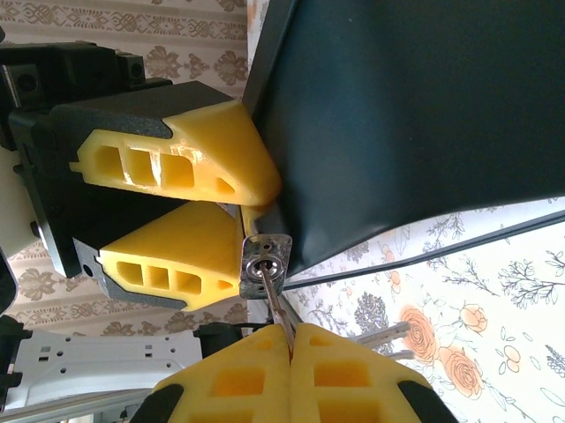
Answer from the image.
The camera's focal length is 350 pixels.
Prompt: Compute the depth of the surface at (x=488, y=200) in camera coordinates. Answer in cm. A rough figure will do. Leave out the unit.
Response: 6

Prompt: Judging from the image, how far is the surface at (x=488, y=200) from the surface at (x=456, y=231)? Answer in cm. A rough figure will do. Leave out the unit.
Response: 16

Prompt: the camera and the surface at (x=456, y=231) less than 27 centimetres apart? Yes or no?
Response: Yes.

